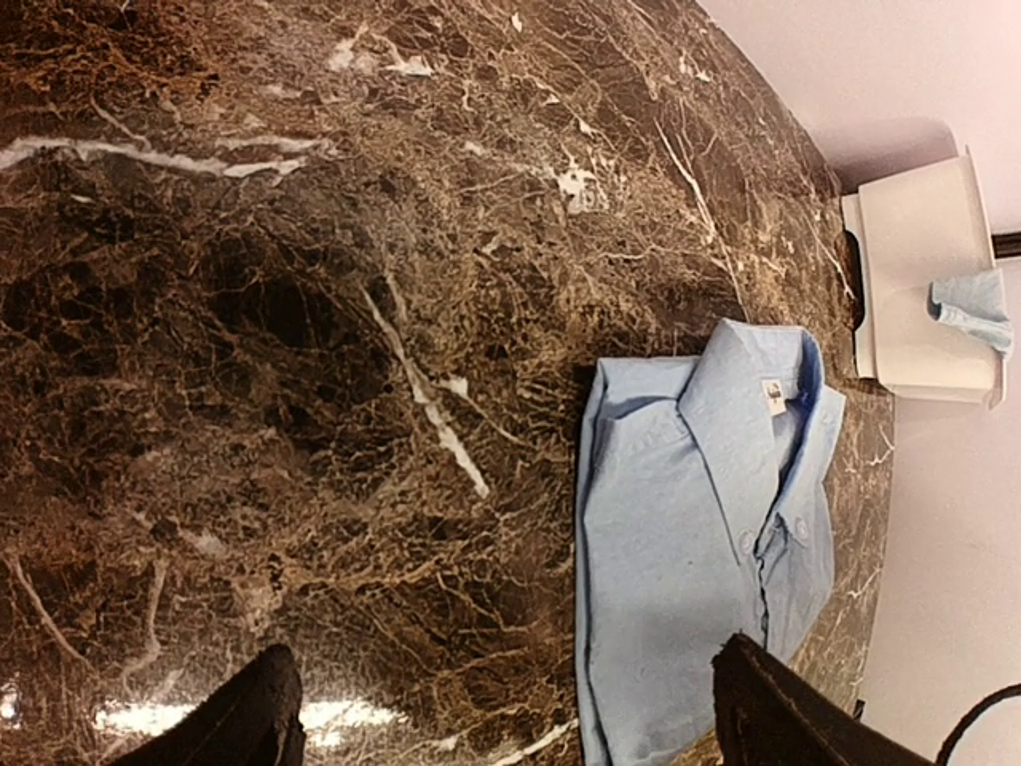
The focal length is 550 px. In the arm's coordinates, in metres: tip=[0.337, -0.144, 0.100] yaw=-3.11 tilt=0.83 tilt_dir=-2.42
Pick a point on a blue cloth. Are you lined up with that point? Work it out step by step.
Blue cloth: at (707, 538)
Where the gripper would land if lowered vertically: (329, 575)
Gap right in the picture ≈ 0.172 m
Gap up in the picture ≈ -0.011 m, after correcting for the viewing angle (in raw pixels, the point is above the landing spot)
Picture right, in the arm's axes = (cos(yaw), sin(yaw)) = (cos(-3.11), sin(-3.11)) = (-1.000, -0.032)
Picture up, in the arm's axes = (-sin(yaw), cos(yaw)) = (0.032, -1.000)
Move = gap right · picture right + gap up · picture up = 0.172 · (-1.000, -0.032) + (-0.011) · (0.032, -1.000) = (-0.172, 0.005) m
New position = tip + move = (0.337, -0.144) + (-0.172, 0.005) = (0.165, -0.139) m
Distance to move = √((-0.172)² + 0.005²) = 0.172 m
Lined up (within 0.02 m)? 0.172 ≥ 0.02, so no
